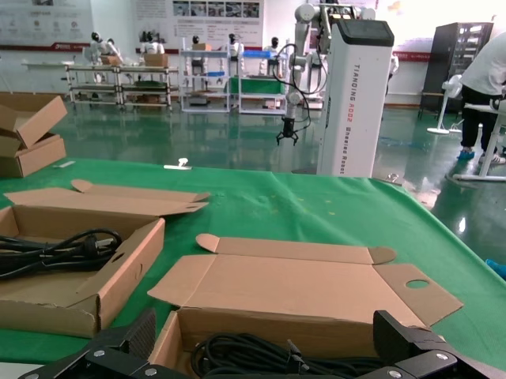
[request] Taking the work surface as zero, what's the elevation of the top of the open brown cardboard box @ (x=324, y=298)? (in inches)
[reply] 1.8
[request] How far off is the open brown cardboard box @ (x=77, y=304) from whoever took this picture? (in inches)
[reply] 11.8
